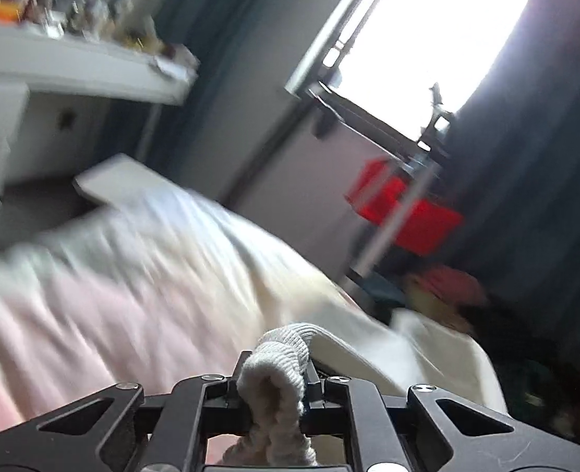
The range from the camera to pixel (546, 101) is 1200 millimetres.
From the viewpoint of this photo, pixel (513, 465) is 53 millimetres away.
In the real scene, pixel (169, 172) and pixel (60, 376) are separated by 1633 millimetres, point to point.
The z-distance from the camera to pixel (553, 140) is 1218 millimetres.
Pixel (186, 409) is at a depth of 80 millimetres.
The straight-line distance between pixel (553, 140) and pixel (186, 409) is 1603 millimetres.
